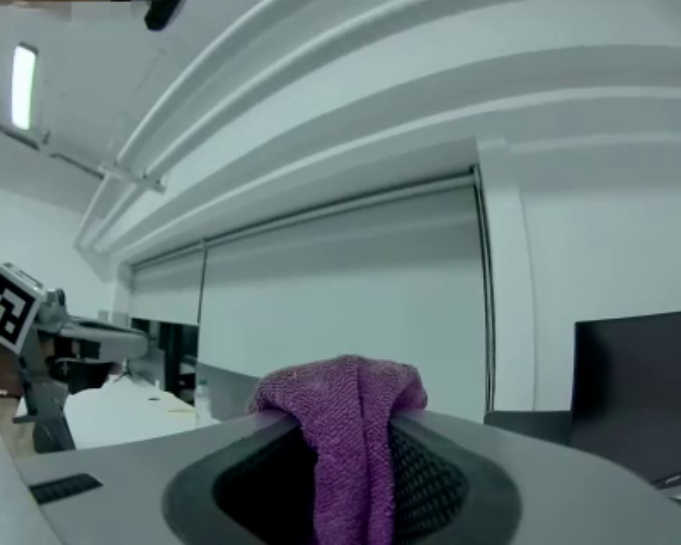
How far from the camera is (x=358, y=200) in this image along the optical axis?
1119 mm

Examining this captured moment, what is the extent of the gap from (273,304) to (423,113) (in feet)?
3.657

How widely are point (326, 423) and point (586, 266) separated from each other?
78.9cm

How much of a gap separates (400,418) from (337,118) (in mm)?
1094

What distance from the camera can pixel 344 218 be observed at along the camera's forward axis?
1.183 meters

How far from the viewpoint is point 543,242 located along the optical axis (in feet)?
1.941

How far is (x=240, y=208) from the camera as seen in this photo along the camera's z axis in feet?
4.237

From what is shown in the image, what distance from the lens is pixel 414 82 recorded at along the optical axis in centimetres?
75.3

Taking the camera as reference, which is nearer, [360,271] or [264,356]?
[360,271]

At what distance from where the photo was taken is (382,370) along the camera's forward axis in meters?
0.100

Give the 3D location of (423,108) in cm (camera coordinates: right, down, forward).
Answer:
(30.5, -61.3, 83.9)

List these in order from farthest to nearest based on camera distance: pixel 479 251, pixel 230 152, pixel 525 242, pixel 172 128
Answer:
pixel 230 152, pixel 172 128, pixel 479 251, pixel 525 242

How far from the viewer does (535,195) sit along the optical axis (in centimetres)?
61.9

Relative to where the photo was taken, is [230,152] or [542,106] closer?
[542,106]

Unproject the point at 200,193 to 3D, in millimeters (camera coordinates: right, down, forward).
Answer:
(-893, -504, 1488)

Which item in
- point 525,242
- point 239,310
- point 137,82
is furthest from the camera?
point 137,82

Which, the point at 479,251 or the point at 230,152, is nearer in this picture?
the point at 479,251

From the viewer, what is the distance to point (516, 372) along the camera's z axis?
0.549 metres

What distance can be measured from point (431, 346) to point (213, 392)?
958mm

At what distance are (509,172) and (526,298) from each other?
369 mm

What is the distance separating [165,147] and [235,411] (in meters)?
1.344

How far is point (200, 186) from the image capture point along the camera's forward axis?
141.3 centimetres

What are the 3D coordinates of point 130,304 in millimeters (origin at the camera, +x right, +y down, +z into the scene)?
(-2509, 370, 2578)
